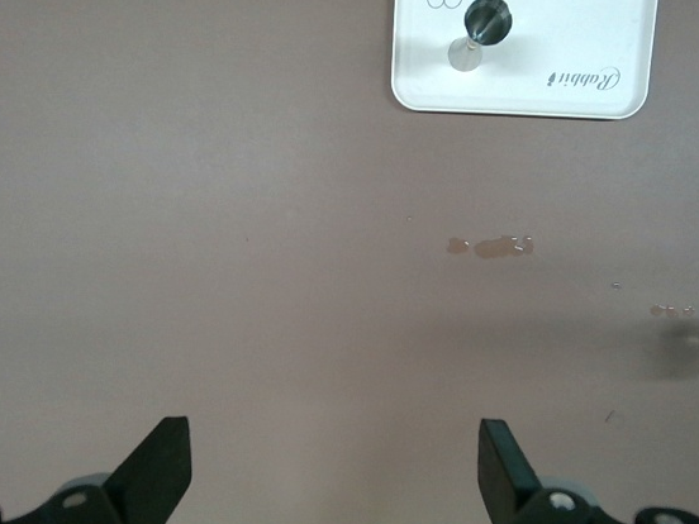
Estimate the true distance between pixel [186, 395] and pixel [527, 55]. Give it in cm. 60.8 cm or so.
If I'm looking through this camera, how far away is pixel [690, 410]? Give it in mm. Approximately 632 mm.
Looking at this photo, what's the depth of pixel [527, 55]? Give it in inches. About 22.9 in.
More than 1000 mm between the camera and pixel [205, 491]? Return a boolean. false
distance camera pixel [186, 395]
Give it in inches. Approximately 25.7 in.
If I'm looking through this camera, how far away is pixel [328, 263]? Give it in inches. Estimated at 24.6 in.
